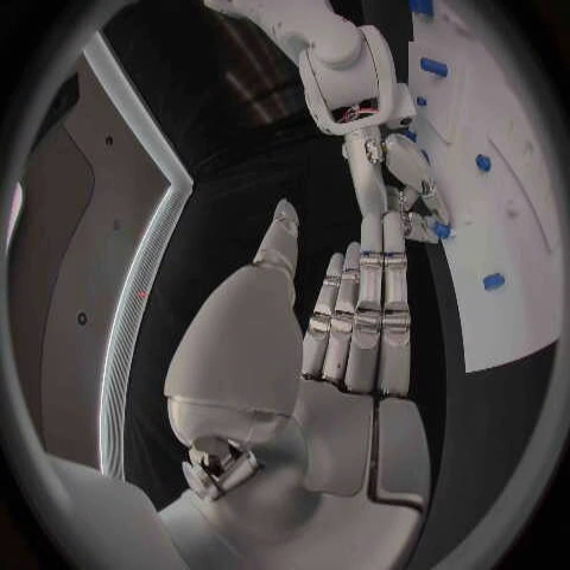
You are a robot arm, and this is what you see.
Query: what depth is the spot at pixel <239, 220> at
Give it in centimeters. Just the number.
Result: 104.5
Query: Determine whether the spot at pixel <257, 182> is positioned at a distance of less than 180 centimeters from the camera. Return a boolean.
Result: true
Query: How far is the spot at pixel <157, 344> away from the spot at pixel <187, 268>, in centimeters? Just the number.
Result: 48.6
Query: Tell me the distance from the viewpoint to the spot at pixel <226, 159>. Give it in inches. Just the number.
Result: 53.8
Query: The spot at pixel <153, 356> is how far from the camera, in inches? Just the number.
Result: 33.5
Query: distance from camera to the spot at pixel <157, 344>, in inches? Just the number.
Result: 34.5
